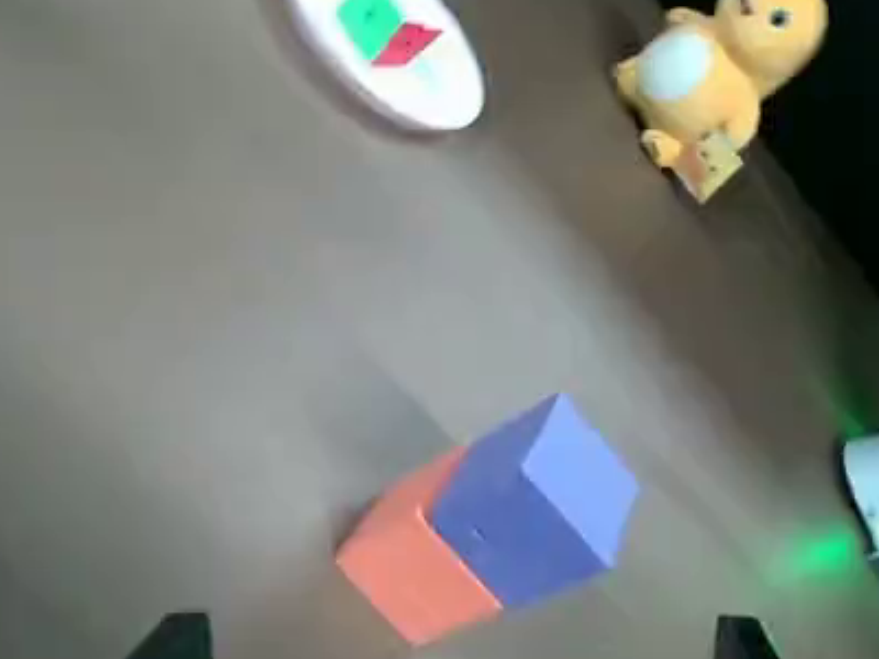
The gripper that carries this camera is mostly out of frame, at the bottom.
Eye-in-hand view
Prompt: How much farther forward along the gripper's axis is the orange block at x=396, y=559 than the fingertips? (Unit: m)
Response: Projected onto the approach axis, the distance from the fingertips to the orange block at x=396, y=559 comes to 0.227 m.

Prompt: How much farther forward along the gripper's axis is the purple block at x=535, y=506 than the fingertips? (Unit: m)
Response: Projected onto the approach axis, the distance from the fingertips to the purple block at x=535, y=506 comes to 0.188 m.

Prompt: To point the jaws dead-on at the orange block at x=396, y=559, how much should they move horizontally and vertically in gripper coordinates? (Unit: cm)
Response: Aligning the claw with the orange block at x=396, y=559 in the end effector's frame takes 5.0 cm left and 7.3 cm down.

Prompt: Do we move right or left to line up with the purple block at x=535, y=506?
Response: In the photo, the purple block at x=535, y=506 is found to the right of the gripper.

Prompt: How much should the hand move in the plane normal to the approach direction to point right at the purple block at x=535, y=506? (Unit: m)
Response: In the tool frame, pointing the fingers straight at the purple block at x=535, y=506 calls for a shift of 0.013 m right and 0.036 m down.

